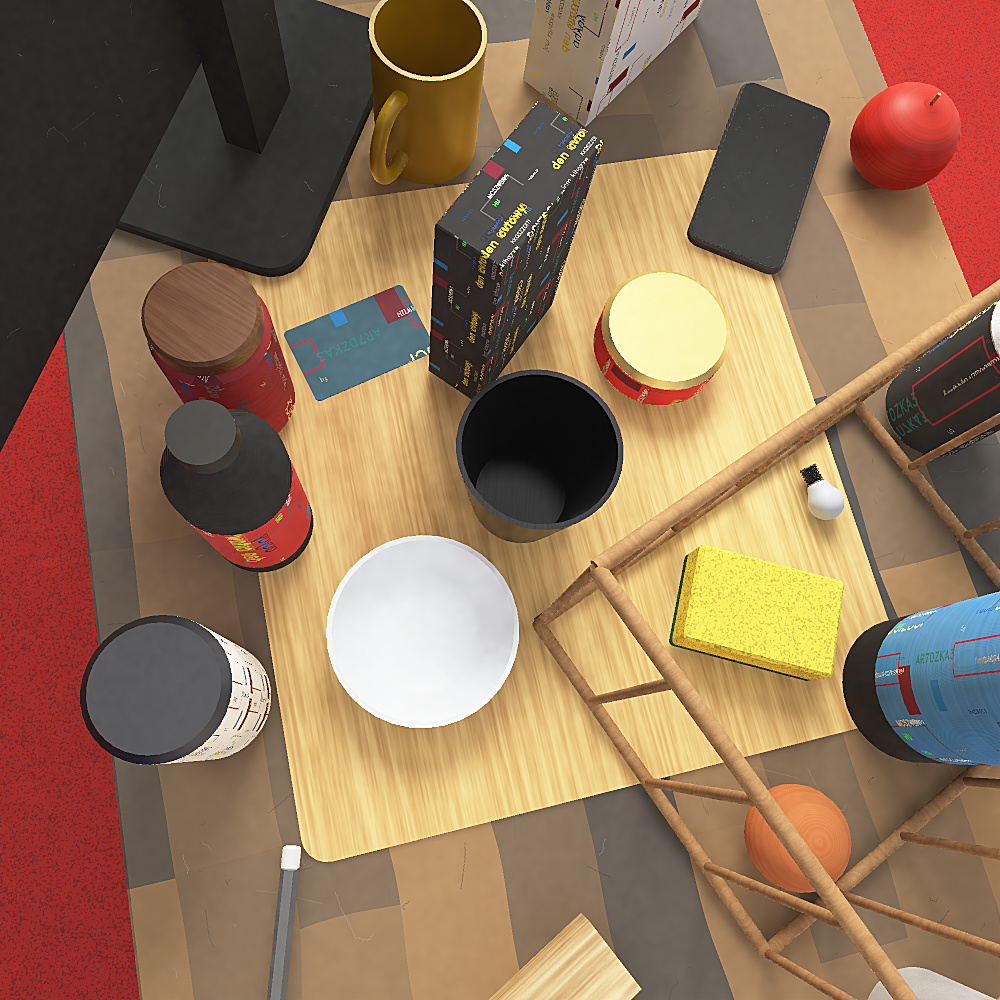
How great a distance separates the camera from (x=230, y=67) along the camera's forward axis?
0.516 metres

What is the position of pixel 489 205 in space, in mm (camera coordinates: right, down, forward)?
(-5, -141, 413)

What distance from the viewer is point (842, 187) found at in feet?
2.108

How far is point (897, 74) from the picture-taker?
70.31 inches

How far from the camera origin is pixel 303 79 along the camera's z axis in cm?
60.9

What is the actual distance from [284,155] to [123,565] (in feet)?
0.966

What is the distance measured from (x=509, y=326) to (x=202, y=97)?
29.1cm

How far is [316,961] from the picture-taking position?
47.1cm

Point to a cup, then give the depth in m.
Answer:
(537,454), 0.557 m

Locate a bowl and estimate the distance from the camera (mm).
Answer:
[422,631], 519 mm

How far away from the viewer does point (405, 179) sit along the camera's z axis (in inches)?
23.86

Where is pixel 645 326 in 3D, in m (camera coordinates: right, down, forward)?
(0.093, -0.111, 0.554)

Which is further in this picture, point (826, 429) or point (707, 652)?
point (826, 429)

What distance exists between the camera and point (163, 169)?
22.80 inches

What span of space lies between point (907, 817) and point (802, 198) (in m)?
0.423

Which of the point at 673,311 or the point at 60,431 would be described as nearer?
the point at 673,311

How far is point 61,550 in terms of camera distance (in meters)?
1.365

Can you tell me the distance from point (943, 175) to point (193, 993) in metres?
1.880
